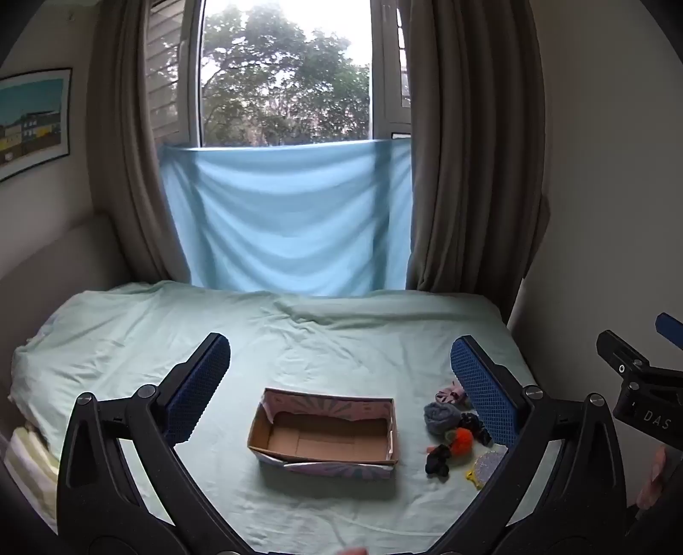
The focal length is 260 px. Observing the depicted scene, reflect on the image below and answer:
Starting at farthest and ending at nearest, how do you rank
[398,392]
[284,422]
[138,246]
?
[138,246] → [398,392] → [284,422]

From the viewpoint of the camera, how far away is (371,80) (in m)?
0.922

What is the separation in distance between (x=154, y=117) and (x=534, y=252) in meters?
1.951

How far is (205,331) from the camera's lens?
35.35 inches

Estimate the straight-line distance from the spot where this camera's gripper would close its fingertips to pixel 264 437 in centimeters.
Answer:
57.0

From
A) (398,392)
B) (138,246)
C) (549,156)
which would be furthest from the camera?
(138,246)

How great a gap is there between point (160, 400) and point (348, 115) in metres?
1.177

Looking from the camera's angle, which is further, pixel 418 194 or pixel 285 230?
pixel 285 230

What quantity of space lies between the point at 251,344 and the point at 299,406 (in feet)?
1.117

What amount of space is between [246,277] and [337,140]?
83.0 centimetres

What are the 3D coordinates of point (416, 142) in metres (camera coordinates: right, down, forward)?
(0.265, -0.426, 0.842)

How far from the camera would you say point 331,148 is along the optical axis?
105.1 cm

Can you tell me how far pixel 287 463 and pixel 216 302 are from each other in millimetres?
795

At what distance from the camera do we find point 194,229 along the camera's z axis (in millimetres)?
1247

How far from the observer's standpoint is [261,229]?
4.014 ft

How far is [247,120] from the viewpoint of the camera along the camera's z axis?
3.396 ft

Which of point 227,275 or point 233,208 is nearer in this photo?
point 233,208

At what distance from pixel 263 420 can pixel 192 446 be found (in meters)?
0.230

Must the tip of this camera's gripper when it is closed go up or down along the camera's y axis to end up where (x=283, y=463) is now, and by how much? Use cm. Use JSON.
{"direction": "down", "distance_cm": 37.8}

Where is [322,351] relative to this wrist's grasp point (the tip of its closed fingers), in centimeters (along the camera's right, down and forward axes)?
(-6.4, 25.4, 69.4)

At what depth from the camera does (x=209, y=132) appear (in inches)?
41.80

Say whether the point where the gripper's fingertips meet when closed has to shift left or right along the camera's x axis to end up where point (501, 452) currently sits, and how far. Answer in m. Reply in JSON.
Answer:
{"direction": "right", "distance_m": 0.398}

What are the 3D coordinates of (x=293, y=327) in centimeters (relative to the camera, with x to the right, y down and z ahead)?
(-17.4, 23.3, 92.1)

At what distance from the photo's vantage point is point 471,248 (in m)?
1.009

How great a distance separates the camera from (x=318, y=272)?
4.285ft

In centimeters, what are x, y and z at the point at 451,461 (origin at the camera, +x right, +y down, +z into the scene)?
(26.2, 47.2, 45.3)

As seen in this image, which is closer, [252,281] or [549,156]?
[549,156]
